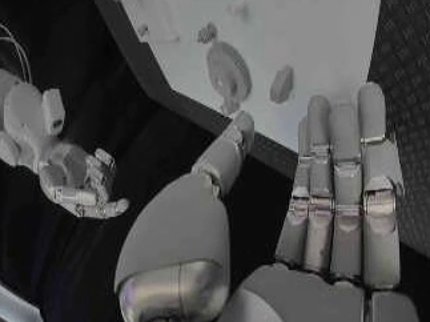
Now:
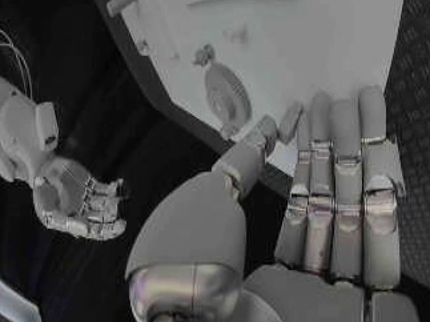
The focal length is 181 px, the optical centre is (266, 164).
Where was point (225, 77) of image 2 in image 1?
[227, 53]
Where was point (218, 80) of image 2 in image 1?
[221, 56]
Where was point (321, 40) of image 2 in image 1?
[316, 11]
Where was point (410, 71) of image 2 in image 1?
[395, 35]
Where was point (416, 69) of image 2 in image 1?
[400, 33]
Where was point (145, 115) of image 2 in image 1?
[142, 107]
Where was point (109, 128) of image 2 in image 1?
[106, 122]
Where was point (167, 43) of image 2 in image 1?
[169, 26]
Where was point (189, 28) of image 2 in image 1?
[192, 9]
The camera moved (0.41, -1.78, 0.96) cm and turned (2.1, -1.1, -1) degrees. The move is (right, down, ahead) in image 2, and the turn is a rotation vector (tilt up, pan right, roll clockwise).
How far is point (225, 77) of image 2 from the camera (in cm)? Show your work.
Same point in image 1: (227, 53)
Lens distortion: too large to triangulate
Depth by eye ≈ 15.7 cm
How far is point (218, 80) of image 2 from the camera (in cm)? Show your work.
Same point in image 1: (221, 56)
Lens distortion: too large to triangulate
Depth by eye ≈ 16.3 cm
